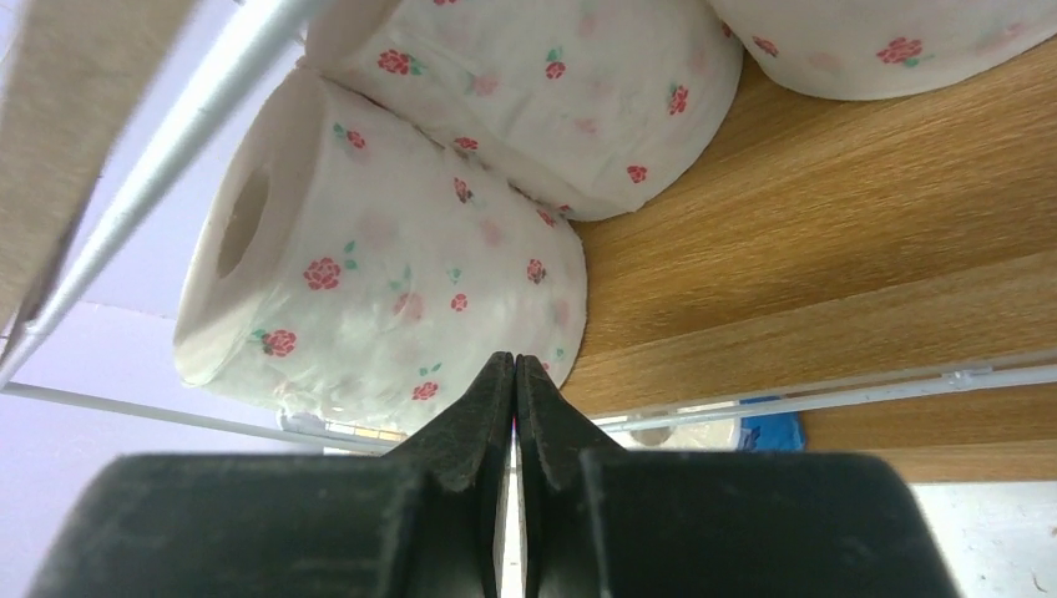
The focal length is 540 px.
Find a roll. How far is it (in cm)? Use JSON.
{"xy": [383, 268], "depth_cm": 15.2}
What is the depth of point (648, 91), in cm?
17.1
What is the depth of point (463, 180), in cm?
17.3
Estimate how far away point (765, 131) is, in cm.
17.4
